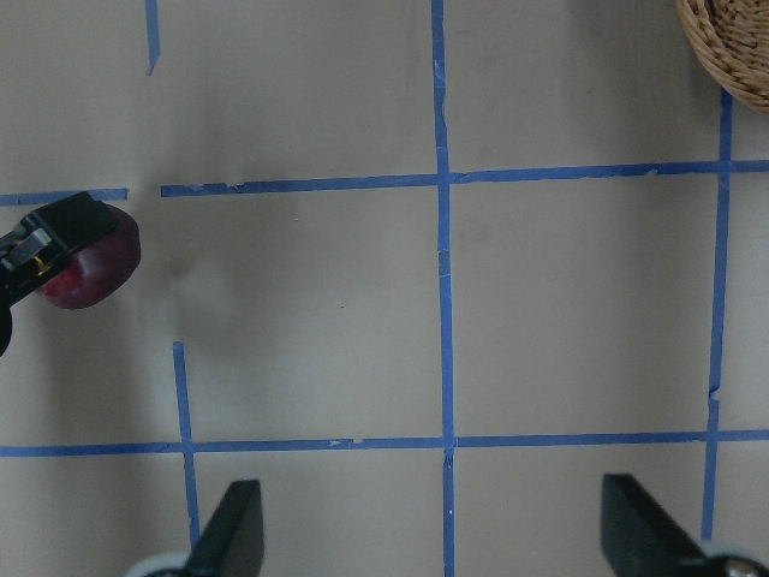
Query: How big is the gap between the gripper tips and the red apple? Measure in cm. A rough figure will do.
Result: Roughly 33 centimetres.
